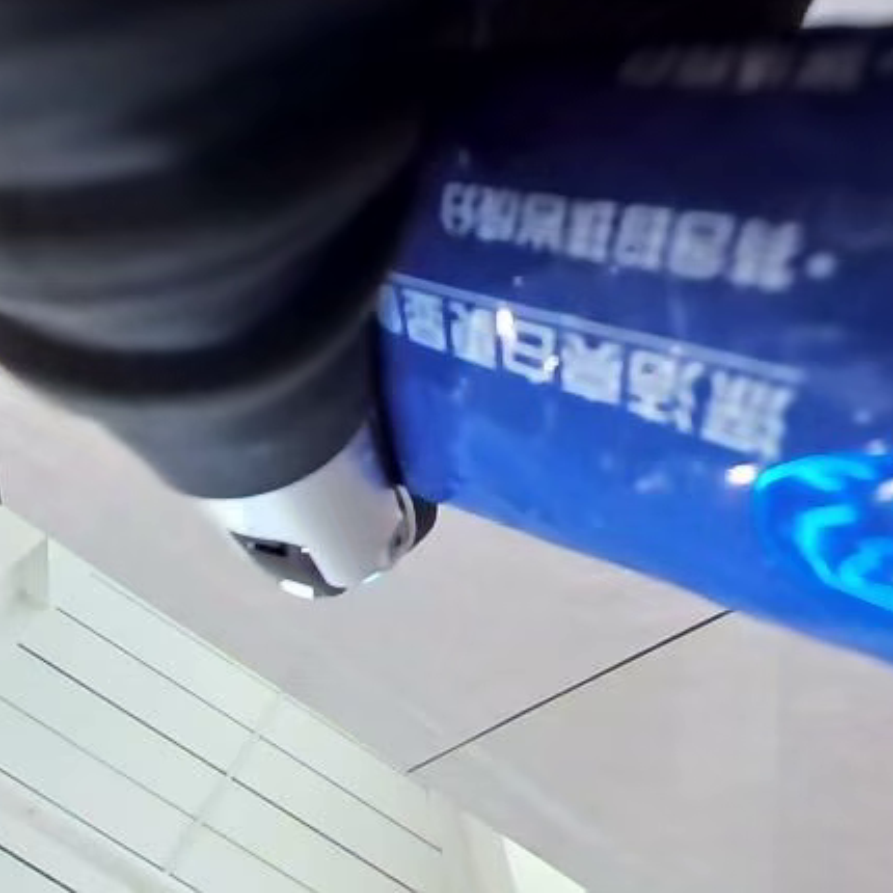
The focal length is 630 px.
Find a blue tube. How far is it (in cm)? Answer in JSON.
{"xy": [775, 322], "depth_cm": 4.9}
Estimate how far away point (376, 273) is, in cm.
7.1
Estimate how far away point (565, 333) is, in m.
0.06
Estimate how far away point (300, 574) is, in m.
0.10
